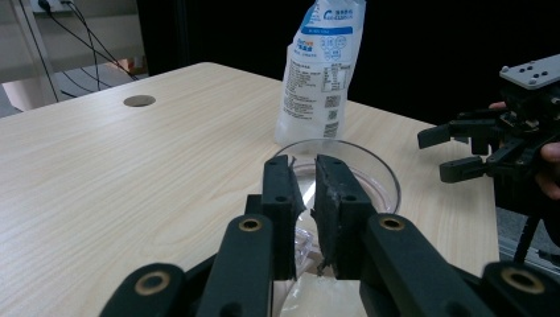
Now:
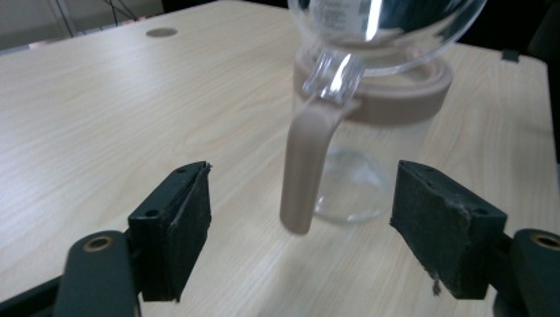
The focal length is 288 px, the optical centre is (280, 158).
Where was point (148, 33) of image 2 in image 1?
[126, 102]
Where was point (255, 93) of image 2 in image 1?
[227, 178]
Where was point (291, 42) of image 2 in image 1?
[265, 116]
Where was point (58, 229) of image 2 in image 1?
out of view
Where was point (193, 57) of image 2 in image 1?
[169, 132]
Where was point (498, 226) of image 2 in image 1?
on the gripper
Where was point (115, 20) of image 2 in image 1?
[95, 62]
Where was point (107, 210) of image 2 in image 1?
out of view
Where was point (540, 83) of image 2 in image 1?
hidden
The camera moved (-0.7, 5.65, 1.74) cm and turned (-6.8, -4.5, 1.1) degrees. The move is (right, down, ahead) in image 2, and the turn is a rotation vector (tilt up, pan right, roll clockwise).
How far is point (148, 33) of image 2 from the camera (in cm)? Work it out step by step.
Match in image 1: (126, 102)
Lens distortion: small
With the camera's turn undone = (126, 102) rotated by (6.8, 4.5, -1.1) degrees = (149, 71)
Disparity in y = 71 - 33 = 38 px
Pixels from centre = 71 - 158 = -87 px
Depth = (focal length * move down - pixels from centre * move ahead) / disparity = (288 * 5.65 - (-87) * 1.74) / 38 = (1627.2 - (-151.38)) / 38 = 1778.58 / 38 = 46.8 cm
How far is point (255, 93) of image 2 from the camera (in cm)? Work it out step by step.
Match in image 1: (227, 178)
Lens distortion: small
With the camera's turn undone = (227, 178) rotated by (6.8, 4.5, -1.1) degrees = (250, 145)
Disparity in y = 145 - 93 = 52 px
Pixels from centre = 145 - 158 = -13 px
Depth = (focal length * move down - pixels from centre * move ahead) / disparity = (288 * 5.65 - (-13) * 1.74) / 52 = (1627.2 - (-22.62)) / 52 = 1649.82 / 52 = 31.7 cm
